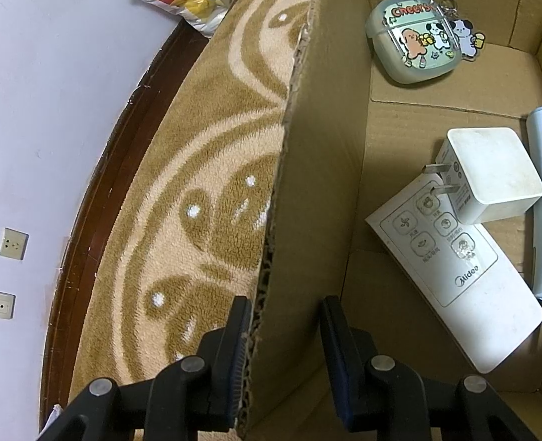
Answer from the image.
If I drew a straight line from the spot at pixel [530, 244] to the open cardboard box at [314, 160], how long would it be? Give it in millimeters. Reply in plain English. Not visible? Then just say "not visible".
Going straight from the spot at pixel [530, 244] to the open cardboard box at [314, 160] covers 134 millimeters.

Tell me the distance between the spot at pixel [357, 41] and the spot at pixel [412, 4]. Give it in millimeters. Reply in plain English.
Taking depth into account, the spot at pixel [357, 41] and the spot at pixel [412, 4] are 54 millimeters apart.

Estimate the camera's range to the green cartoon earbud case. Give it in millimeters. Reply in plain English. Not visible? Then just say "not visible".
Looking through the camera, the green cartoon earbud case is about 143 millimeters away.

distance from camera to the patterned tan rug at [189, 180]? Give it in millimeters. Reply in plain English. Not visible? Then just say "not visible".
The patterned tan rug at [189, 180] sits 252 millimeters from the camera.

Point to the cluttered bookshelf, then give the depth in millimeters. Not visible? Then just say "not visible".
not visible

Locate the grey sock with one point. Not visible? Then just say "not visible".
not visible

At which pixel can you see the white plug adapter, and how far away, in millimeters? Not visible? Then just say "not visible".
[489, 180], 116 millimeters

